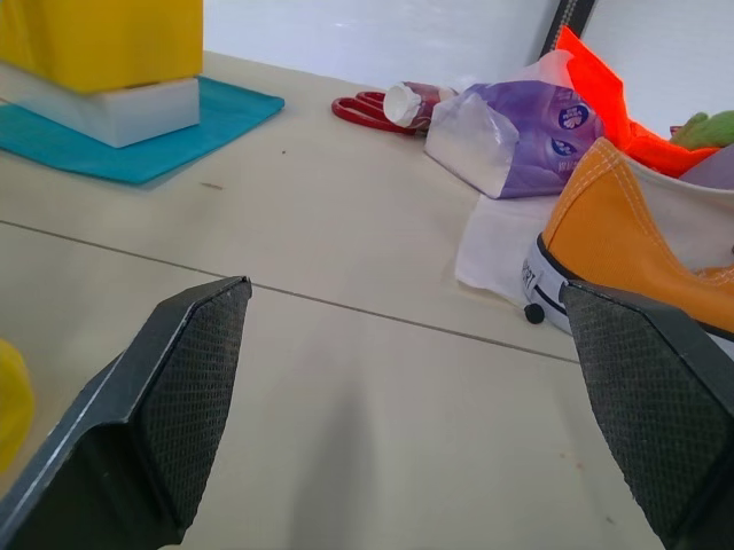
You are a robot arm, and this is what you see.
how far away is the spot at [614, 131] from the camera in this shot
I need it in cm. 33.6
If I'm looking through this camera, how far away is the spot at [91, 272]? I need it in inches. 7.7
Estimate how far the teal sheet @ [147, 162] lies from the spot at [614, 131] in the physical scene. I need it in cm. 33.4
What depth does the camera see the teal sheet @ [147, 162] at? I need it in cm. 29.1
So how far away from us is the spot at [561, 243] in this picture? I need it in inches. 8.8
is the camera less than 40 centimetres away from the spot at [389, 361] Yes.
